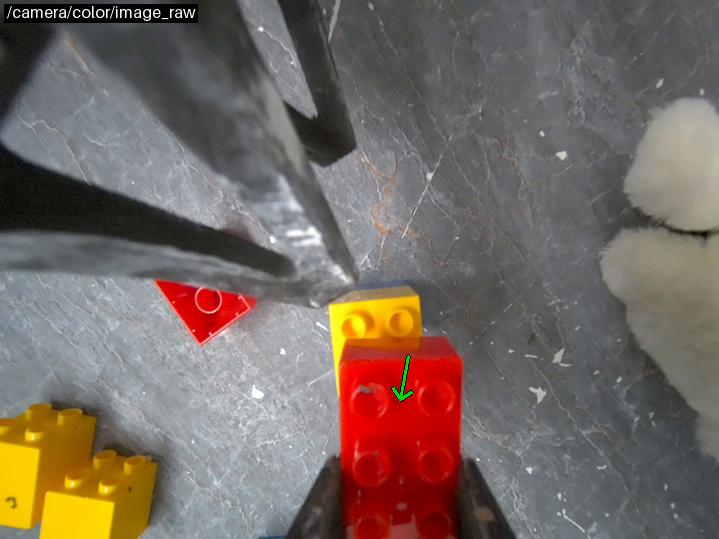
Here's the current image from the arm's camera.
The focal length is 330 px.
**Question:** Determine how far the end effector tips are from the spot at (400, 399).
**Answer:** My estimate: 1.2 inches.

